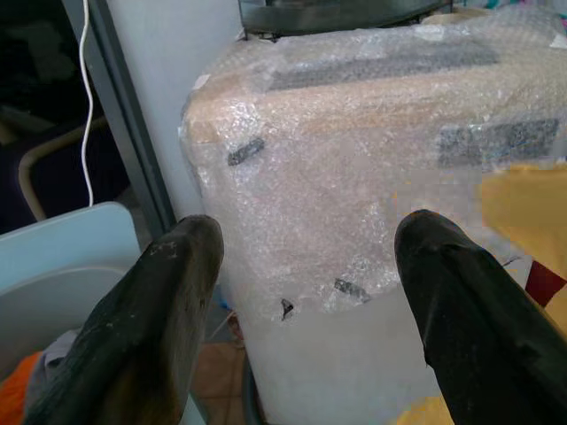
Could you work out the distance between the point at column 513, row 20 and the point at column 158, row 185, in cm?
about 91.3 cm

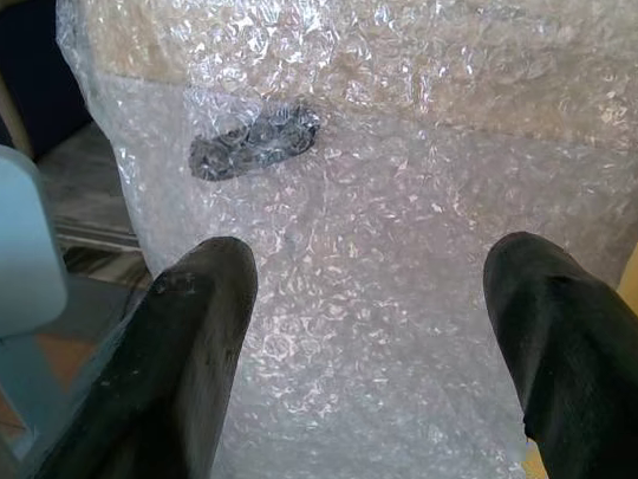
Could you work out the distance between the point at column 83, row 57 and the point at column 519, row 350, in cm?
about 18.2 cm

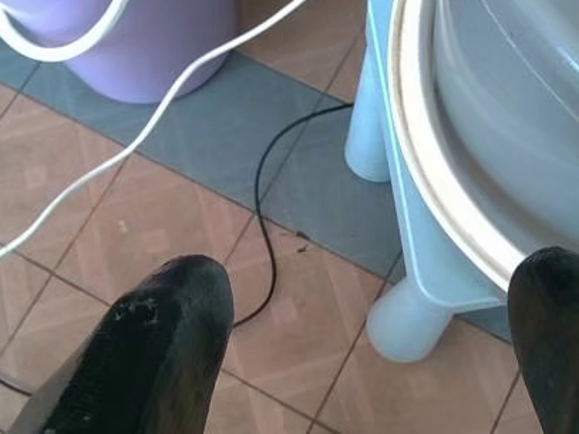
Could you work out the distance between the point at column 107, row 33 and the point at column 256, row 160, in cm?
about 26.4 cm

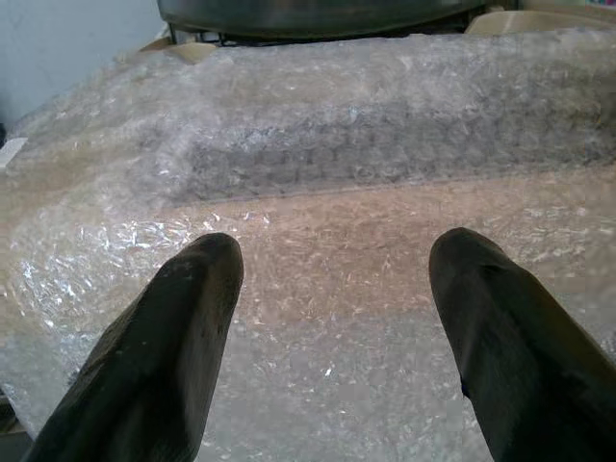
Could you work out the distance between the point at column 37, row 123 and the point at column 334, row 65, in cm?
about 16.1 cm

